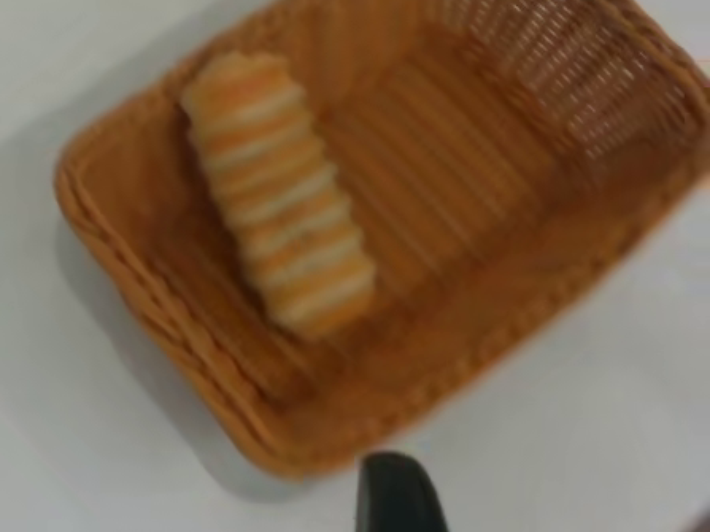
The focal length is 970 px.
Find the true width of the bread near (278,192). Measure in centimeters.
6.1 cm or so.
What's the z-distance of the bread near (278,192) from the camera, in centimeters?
Maybe 47.1 cm.
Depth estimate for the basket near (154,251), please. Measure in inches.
Roughly 21.3 in.
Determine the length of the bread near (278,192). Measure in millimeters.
Around 146 mm long.
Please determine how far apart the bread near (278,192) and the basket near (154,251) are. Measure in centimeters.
9.8 cm
